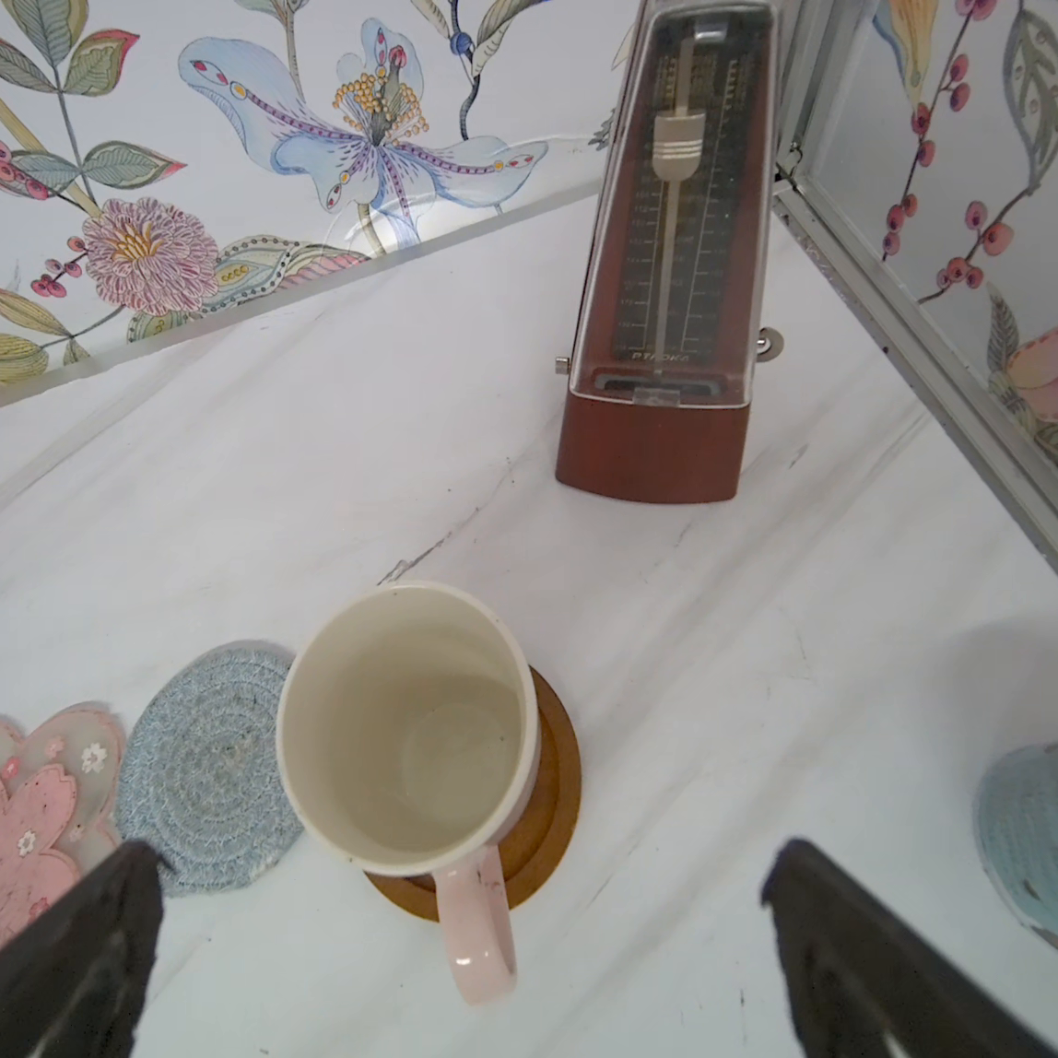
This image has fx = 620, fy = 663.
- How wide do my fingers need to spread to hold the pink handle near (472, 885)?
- approx. 20 mm
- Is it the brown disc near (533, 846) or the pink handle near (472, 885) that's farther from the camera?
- the brown disc
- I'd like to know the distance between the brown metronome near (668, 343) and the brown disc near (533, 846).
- approx. 205 mm
